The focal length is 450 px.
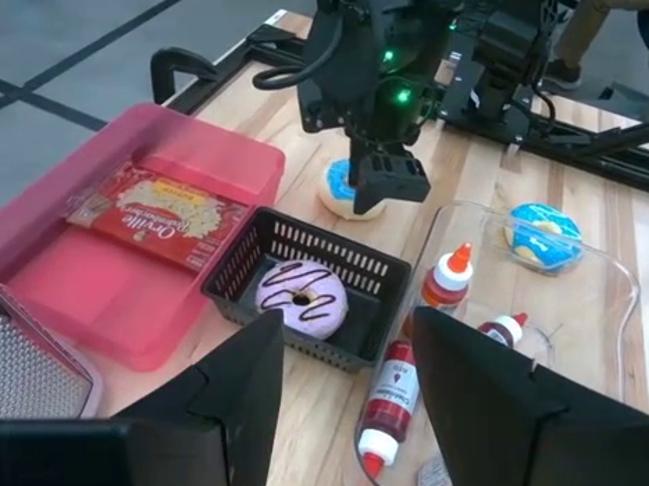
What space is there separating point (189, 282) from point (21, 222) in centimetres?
16.2

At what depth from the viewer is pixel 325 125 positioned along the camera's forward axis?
1.304 feet

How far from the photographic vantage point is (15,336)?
0.243 meters

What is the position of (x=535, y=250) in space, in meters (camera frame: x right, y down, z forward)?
(0.234, 0.009, 0.504)

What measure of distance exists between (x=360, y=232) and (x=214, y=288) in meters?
0.192

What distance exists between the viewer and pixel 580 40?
2.185 metres

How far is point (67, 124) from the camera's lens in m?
1.840

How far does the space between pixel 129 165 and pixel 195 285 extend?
0.736ft

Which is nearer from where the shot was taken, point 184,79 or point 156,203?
point 156,203

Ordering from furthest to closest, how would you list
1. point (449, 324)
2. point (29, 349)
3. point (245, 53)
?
point (245, 53)
point (29, 349)
point (449, 324)

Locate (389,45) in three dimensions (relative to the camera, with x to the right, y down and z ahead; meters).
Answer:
(0.044, -0.135, 0.310)

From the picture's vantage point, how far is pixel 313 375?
0.393 meters

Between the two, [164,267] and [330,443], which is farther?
[164,267]

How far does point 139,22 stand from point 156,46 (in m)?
0.281

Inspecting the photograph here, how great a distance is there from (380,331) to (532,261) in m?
0.241

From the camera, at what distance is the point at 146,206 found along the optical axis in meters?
0.468

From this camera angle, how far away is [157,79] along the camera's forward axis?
2.109 feet

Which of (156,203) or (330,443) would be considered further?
(156,203)

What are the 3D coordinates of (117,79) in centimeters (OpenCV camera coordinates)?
(-97.6, -76.9, 209.2)

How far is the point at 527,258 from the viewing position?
521 mm

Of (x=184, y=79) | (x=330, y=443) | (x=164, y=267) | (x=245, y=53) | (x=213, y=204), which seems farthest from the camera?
(x=245, y=53)

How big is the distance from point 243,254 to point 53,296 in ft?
0.582

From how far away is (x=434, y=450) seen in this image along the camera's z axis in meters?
0.364
